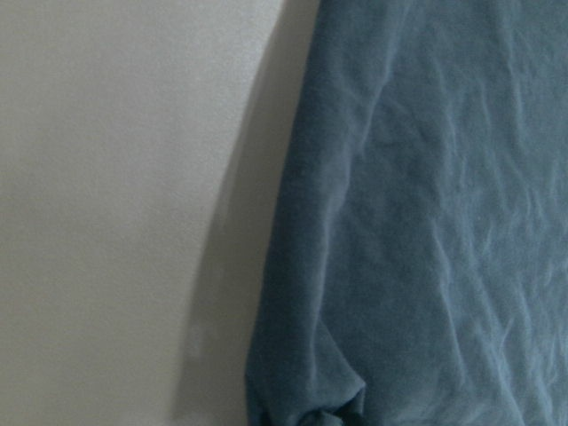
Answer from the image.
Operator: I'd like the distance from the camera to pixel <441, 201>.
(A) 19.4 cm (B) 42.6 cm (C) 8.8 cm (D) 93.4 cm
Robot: A
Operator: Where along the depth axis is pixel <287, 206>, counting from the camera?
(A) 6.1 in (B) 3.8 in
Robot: A
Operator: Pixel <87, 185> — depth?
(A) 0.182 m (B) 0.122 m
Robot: B
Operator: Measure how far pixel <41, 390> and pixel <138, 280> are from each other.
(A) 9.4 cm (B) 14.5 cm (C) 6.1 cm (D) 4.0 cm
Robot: D
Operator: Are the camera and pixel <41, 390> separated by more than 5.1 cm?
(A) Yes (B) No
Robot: A
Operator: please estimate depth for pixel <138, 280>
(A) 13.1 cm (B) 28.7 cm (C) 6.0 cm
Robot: A
